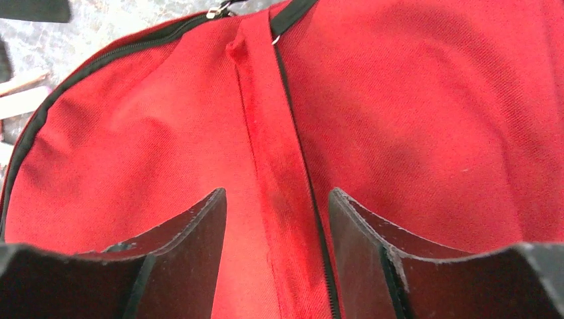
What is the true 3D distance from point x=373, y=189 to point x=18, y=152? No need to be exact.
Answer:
approx. 10 inches
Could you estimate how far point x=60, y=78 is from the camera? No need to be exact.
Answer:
approx. 14 inches
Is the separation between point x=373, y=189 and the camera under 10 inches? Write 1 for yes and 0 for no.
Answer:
1
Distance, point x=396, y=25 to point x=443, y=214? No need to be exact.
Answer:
approx. 4 inches
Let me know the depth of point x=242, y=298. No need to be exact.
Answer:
approx. 8 inches
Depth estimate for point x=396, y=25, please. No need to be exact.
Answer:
approx. 6 inches
